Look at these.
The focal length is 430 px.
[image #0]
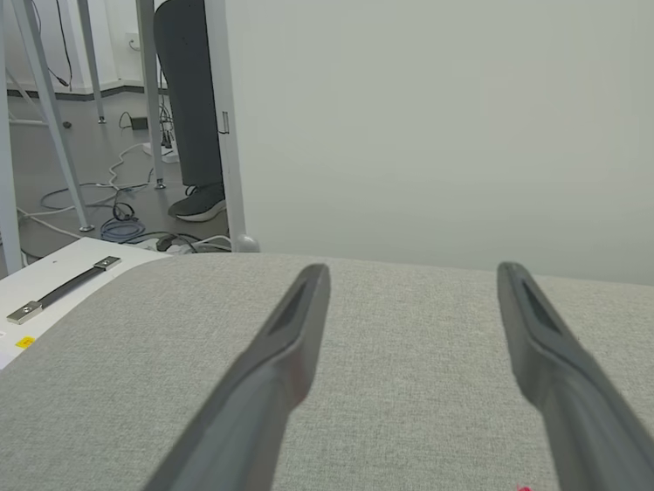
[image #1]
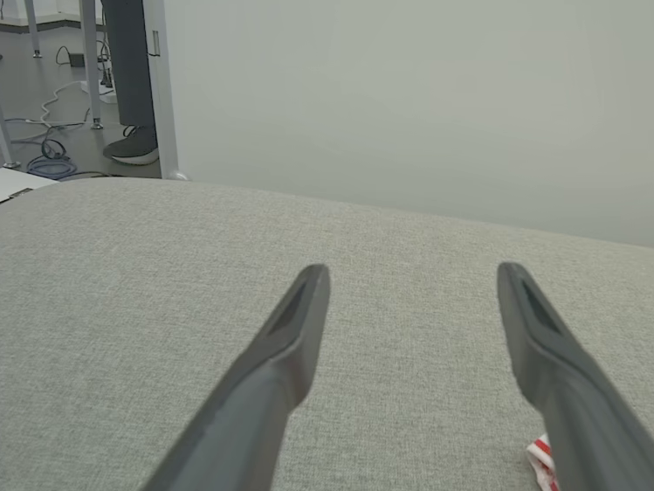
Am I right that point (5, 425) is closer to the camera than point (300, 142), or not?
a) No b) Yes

b)

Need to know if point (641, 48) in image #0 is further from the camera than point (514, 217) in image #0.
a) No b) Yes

a)

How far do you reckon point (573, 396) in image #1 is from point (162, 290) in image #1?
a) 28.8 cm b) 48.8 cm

a)

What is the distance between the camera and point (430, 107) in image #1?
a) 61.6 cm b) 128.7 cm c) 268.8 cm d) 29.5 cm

a)

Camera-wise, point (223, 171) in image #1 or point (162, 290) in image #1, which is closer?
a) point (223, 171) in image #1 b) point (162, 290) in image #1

b)

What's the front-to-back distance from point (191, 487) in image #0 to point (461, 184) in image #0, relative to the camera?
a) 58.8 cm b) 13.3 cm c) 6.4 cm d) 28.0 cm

a)

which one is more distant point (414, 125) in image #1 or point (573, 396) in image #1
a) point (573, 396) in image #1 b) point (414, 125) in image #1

b)

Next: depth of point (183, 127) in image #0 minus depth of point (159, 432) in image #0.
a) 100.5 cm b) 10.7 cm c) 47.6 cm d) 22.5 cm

a)

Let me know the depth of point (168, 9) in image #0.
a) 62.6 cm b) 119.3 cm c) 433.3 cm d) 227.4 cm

b)

